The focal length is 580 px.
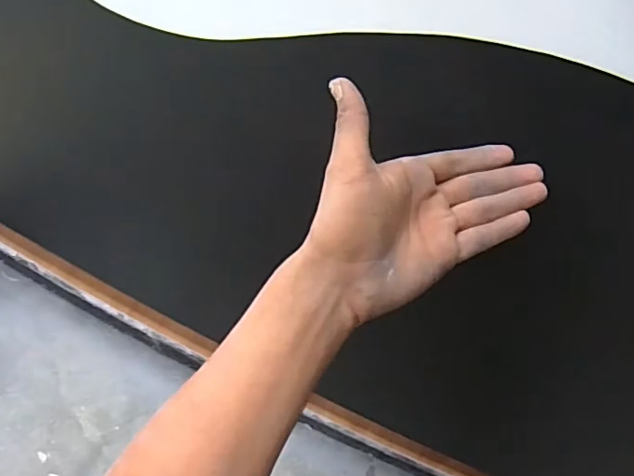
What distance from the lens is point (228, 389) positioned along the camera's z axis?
1.014ft

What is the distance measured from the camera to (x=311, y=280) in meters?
0.334

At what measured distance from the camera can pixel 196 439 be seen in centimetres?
29.5

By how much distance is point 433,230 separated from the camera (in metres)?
0.374

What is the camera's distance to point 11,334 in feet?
2.573

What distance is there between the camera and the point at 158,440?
0.971 feet

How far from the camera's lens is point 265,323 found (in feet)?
1.075
